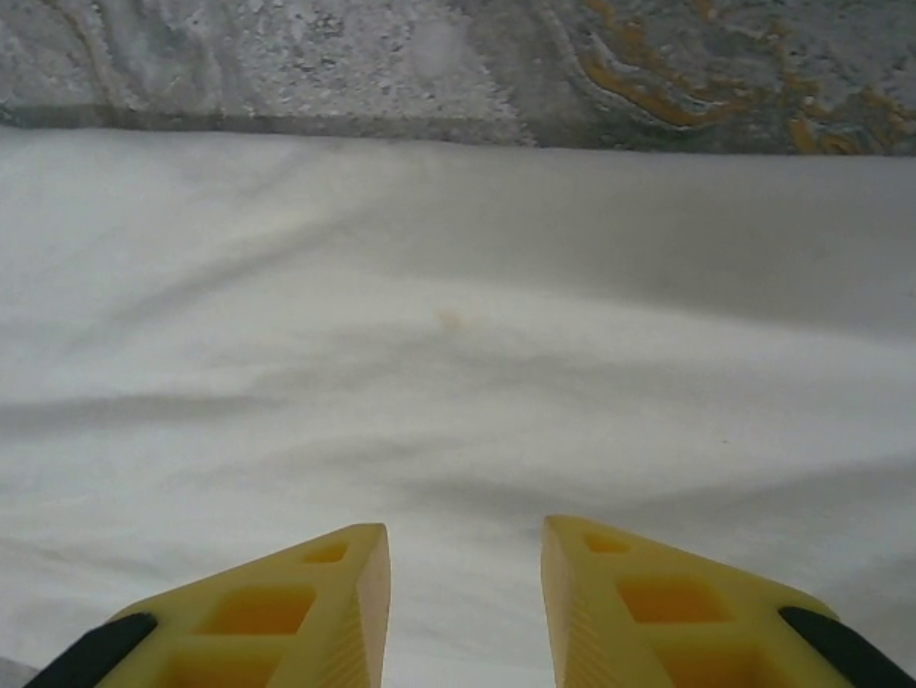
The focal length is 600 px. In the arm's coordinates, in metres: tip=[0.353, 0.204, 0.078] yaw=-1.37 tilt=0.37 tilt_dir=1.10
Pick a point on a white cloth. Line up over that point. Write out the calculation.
White cloth: pixel (247, 347)
Where the gripper would land: (534, 408)
Gap right in the picture ≈ -0.082 m
Gap up in the picture ≈ 0.012 m
Picture right, in the arm's axes = (cos(yaw), sin(yaw)) = (cos(-1.37), sin(-1.37)) = (0.199, -0.980)
Picture up, in the arm's axes = (-sin(yaw), cos(yaw)) = (0.980, 0.199)
Move = gap right · picture right + gap up · picture up = -0.082 · (0.199, -0.980) + 0.012 · (0.980, 0.199) = (-0.005, 0.083) m
Goal = tip + move = (0.353, 0.204) + (-0.005, 0.083) = (0.348, 0.287) m
Length of the move = √((-0.005)² + 0.083²) = 0.083 m
Lined up before the move (within 0.02 m)? 0.083 ≥ 0.02, so no
